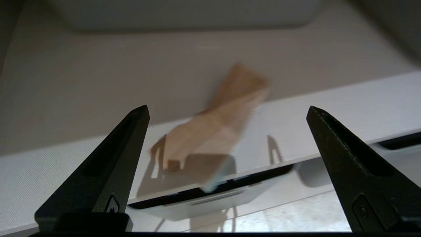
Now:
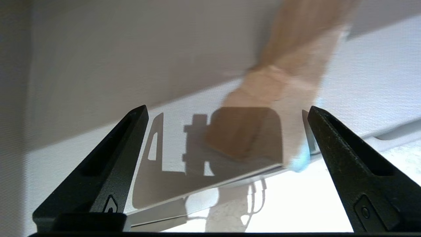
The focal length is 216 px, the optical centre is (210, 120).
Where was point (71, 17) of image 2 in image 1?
[42, 53]
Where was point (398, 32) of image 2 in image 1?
[286, 105]
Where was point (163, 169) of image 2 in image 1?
hidden
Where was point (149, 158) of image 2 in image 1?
hidden
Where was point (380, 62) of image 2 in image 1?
[271, 124]
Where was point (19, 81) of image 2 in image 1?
out of view
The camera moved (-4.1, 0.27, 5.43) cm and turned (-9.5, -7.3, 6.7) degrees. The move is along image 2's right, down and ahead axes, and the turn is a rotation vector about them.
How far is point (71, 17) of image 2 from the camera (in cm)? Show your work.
Match in image 1: (42, 53)
Lens distortion: small
With the camera's turn undone = (42, 53) rotated by (9.5, 7.3, -6.7) degrees = (66, 38)
Shift in y = 38 − 17 = 21 px
Pixels from centre = 38 − 120 = -82 px
Depth = (focal length × move down − pixels from centre × move ahead) / shift = (216 × 0.27 − (-82) × 5.43) / 21 = (58.32 − (-445.26)) / 21 = 503.58 / 21 = 24.0 cm
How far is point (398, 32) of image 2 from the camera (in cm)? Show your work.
Match in image 1: (286, 105)
Lens distortion: small
With the camera's turn undone = (286, 105) rotated by (9.5, 7.3, -6.7) degrees = (317, 55)
Shift in x = 317 − 398 = -81 px
Pixels from centre = 317 − 210 = 107 px
Depth = (focal length × move right − pixels from centre × move ahead) / shift = (216 × (-4.1) − 107 × 5.43) / (-81) = (-885.6 − 581.01) / (-81) = -1466.61 / (-81) = 18.1 cm
